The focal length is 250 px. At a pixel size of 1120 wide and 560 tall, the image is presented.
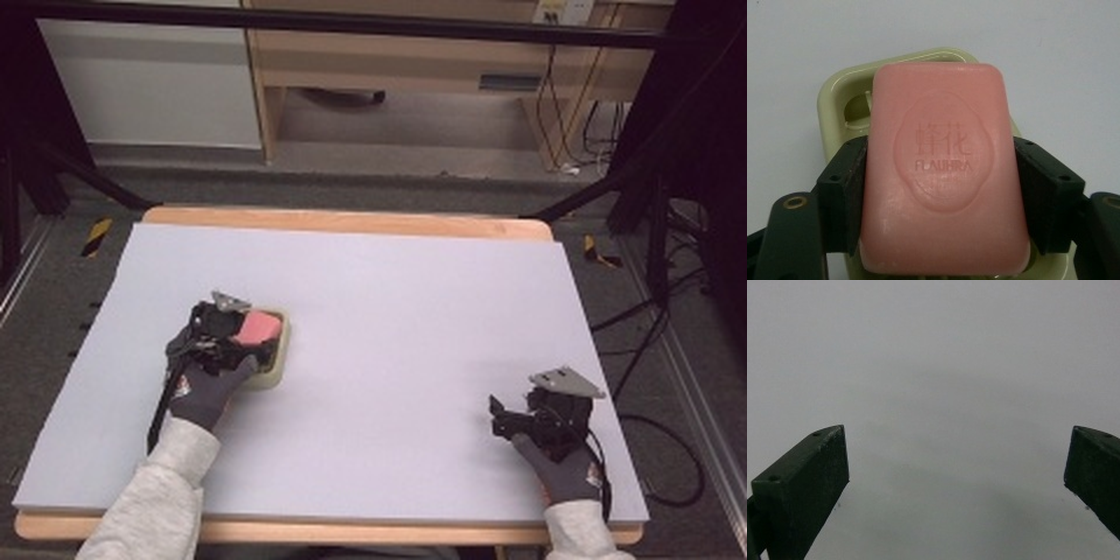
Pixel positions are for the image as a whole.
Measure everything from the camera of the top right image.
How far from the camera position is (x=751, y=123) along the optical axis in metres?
0.14

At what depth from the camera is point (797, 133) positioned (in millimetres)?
141

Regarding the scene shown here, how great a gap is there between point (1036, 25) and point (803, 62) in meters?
0.17

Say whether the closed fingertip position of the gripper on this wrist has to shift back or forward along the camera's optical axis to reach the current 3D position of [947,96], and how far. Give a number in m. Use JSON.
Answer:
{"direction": "back", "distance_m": 0.034}

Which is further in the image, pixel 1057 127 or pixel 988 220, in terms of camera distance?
pixel 1057 127

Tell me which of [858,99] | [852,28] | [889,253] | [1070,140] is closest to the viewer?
[889,253]

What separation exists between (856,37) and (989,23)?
0.327 feet

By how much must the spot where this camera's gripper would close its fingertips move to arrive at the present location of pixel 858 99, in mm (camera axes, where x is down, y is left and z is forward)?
(-29, 39, 17)

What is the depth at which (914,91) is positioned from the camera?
8.0 cm

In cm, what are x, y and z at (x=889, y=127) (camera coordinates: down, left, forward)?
(-0.4, 1.3, 7.6)

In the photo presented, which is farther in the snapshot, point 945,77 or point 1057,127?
point 1057,127

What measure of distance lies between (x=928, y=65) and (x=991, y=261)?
0.06 meters

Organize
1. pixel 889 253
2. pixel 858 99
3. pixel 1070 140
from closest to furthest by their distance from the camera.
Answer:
pixel 889 253
pixel 858 99
pixel 1070 140

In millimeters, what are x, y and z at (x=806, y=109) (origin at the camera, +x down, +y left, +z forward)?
(-19, 78, 149)

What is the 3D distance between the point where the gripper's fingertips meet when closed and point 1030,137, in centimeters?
7.1

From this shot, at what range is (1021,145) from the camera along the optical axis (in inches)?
3.45

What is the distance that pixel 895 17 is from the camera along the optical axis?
0.19m

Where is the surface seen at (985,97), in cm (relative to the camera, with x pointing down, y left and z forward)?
(-1.3, -1.6, 8.1)

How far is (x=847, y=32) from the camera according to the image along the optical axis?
0.18 meters

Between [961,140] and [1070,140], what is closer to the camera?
[961,140]

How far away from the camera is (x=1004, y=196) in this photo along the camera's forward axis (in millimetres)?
74

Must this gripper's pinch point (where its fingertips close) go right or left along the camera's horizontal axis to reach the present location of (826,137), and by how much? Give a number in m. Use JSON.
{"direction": "left", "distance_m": 0.046}

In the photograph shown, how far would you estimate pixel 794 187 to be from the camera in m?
0.13

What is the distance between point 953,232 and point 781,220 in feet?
0.14

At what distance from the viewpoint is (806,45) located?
0.554 ft

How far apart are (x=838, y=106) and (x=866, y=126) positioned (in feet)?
0.06

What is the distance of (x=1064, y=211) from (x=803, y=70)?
16.4 centimetres
